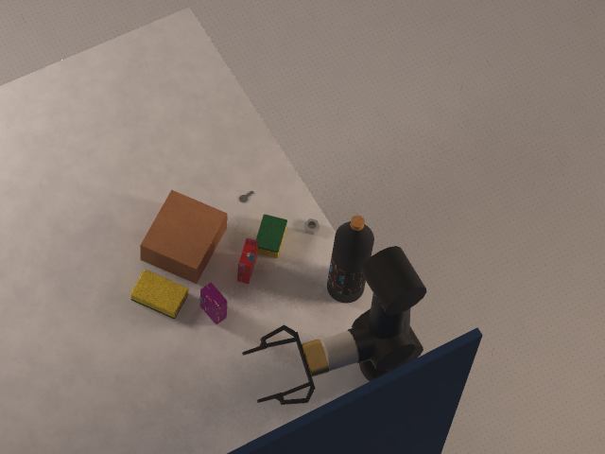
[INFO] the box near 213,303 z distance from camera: 408 centimetres.
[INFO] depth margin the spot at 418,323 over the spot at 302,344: 113 centimetres.
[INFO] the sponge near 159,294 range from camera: 415 centimetres.
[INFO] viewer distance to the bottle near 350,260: 402 centimetres.
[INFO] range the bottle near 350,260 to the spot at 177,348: 45 centimetres.
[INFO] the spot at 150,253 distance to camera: 417 centimetres.
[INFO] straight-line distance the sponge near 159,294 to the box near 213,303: 14 centimetres.
